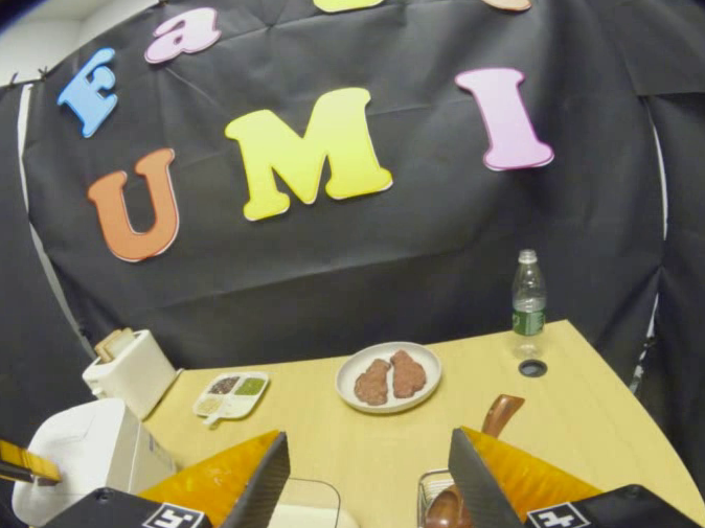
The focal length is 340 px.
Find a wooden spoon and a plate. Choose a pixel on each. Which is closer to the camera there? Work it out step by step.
Wooden spoon: pixel (445, 517), depth ≈ 25.8 cm
Plate: pixel (380, 352), depth ≈ 71.1 cm
Depths: 25.8 < 71.1
Closer to the camera: wooden spoon
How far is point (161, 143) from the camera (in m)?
0.658
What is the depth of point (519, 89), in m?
0.599
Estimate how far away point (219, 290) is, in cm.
81.6
